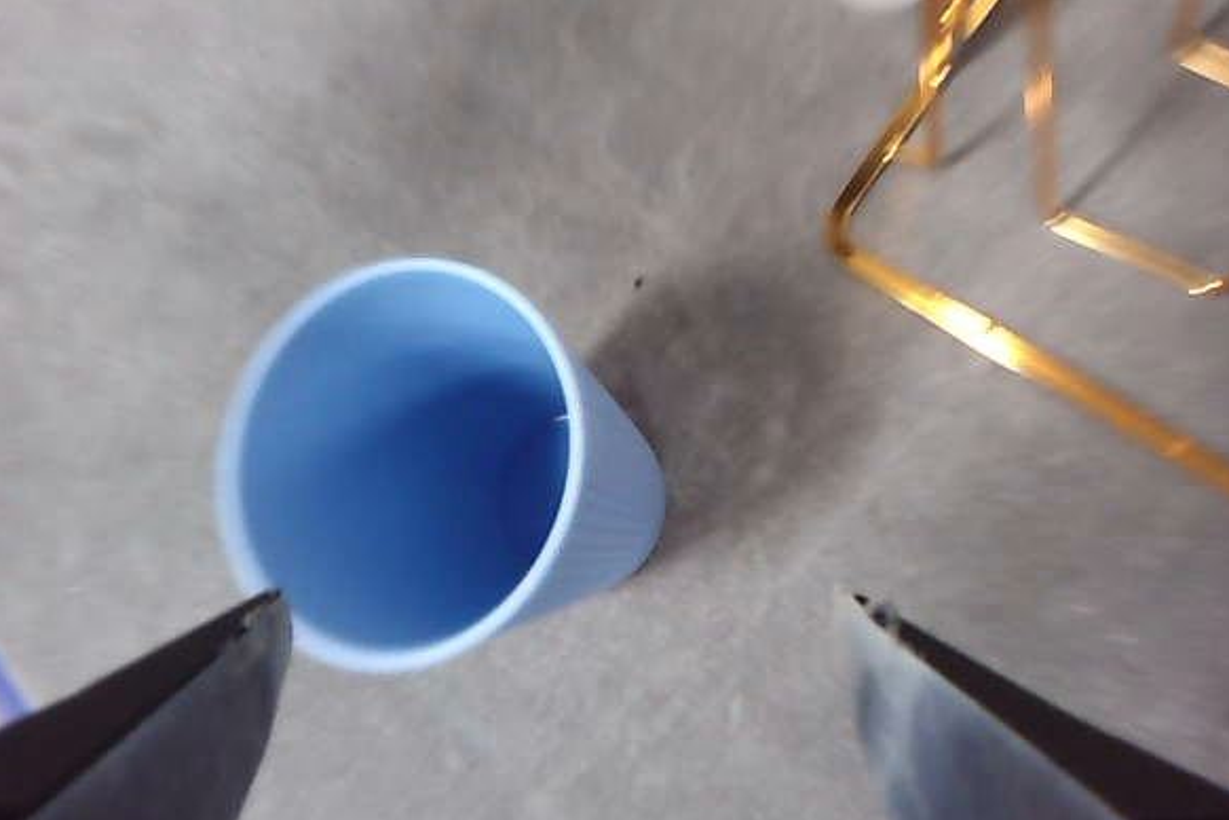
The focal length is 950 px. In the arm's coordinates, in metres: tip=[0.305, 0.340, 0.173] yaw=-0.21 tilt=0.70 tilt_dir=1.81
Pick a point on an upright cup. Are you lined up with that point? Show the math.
Upright cup: at (427, 468)
Where the gripper would land if it went straight down: (767, 667)
Offset right in the picture ≈ -0.086 m
Offset up in the picture ≈ 0.053 m
Picture right, in the arm's axes = (cos(yaw), sin(yaw)) = (cos(-0.21), sin(-0.21)) = (0.978, -0.208)
Picture up, in the arm's axes = (-sin(yaw), cos(yaw)) = (0.208, 0.978)
Move = offset right · picture right + offset up · picture up = -0.086 · (0.978, -0.208) + 0.053 · (0.208, 0.978) = (-0.073, 0.070) m
Target = tip + move = (0.305, 0.340) + (-0.073, 0.070) = (0.232, 0.410) m
Length of the move = √((-0.073)² + 0.070²) = 0.101 m
Lined up (within 0.02 m)? 0.101 ≥ 0.02, so no
